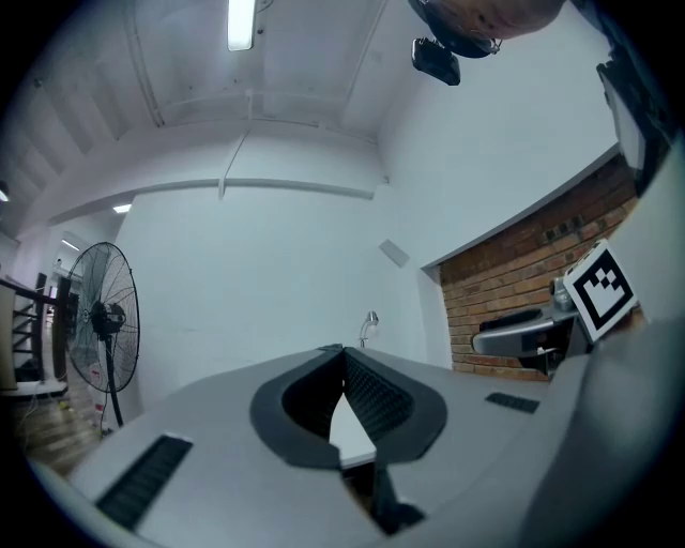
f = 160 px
The distance between the lens and the surface at <216, 147> is 1.030 m.
The depth of the surface at <416, 145> is 0.989 m.
Measured in 3D, the distance from the surface at <227, 166> to the surface at <216, 147> is 0.383 m.
Taking depth into account, the surface at <273, 141> and the surface at <363, 317> are 1.698 m apart.
The camera depth at the surface at <227, 166> is 0.992 m.
The estimated depth of the surface at <453, 365> from the camera is 0.814 m.
